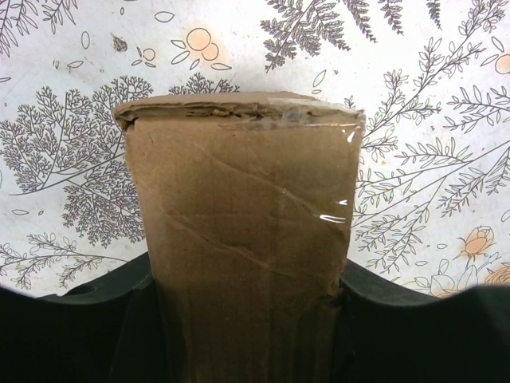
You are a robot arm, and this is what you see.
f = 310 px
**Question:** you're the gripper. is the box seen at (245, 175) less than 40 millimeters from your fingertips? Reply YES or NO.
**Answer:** NO

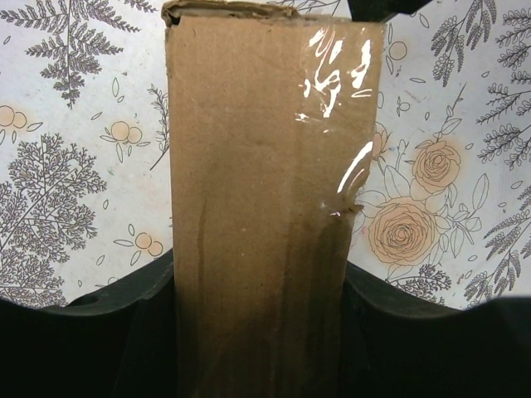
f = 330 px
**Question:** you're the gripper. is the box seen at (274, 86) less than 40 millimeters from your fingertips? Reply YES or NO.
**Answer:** NO

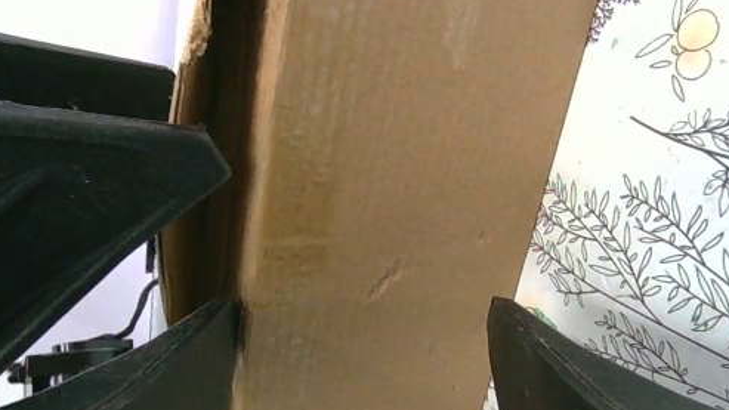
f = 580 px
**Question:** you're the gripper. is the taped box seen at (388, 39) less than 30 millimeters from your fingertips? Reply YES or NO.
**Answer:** NO

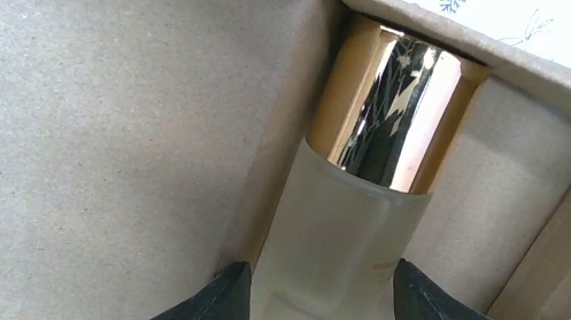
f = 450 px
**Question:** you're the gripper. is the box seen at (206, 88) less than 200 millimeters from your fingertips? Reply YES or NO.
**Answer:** YES

